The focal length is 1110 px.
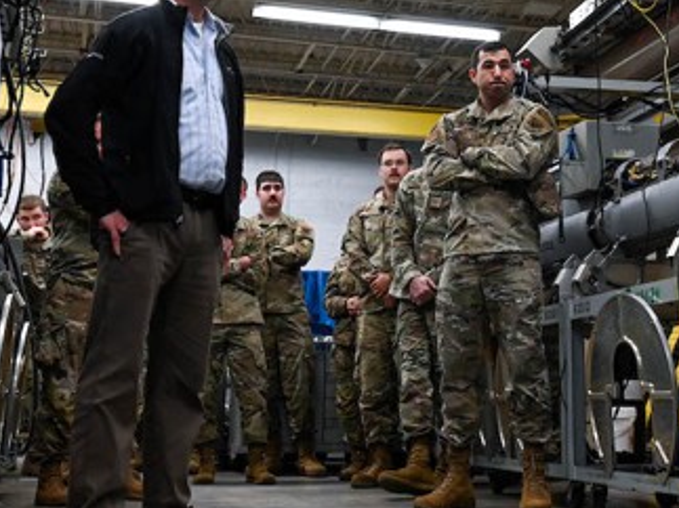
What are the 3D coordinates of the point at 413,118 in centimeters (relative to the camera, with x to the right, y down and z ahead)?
(95, -174, 1416)

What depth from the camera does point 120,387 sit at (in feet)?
9.02

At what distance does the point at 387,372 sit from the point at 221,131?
3.14 m

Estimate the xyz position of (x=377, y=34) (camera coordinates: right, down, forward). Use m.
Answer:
(0.44, -2.54, 12.72)

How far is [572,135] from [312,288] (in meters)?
8.36

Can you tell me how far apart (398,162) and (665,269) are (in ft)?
7.58

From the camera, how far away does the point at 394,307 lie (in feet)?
19.3

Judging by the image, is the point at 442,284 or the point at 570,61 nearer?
the point at 442,284

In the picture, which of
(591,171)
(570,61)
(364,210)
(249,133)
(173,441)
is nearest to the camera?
(173,441)

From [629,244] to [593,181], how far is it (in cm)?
38

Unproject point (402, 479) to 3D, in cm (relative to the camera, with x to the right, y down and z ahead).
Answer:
(27, 94, 470)

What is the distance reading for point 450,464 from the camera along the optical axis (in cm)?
400

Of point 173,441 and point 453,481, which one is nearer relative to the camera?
point 173,441

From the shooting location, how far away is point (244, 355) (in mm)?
6009

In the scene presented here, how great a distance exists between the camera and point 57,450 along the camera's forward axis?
4560 millimetres

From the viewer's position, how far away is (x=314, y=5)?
37.1 feet

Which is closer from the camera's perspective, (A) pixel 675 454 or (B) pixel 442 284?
(A) pixel 675 454

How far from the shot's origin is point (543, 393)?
386 cm

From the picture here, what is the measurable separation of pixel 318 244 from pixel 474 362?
10.8 m

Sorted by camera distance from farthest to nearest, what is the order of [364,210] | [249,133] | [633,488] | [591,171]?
[249,133] → [364,210] → [591,171] → [633,488]

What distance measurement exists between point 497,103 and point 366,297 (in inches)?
88.5

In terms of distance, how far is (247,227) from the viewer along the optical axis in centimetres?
645

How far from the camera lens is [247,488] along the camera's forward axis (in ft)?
18.2
